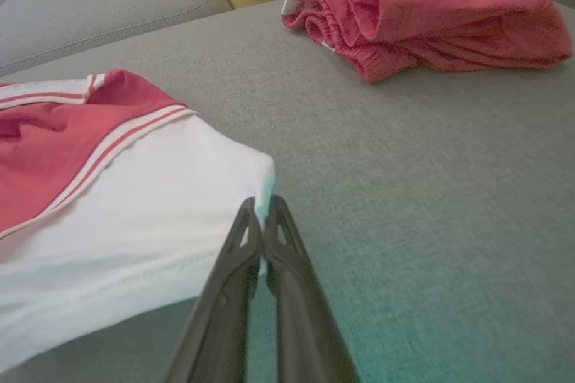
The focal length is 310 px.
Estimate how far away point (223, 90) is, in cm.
22.5
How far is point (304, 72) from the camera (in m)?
0.23
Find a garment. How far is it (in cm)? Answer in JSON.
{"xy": [418, 12], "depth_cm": 16.3}
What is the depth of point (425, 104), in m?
0.19
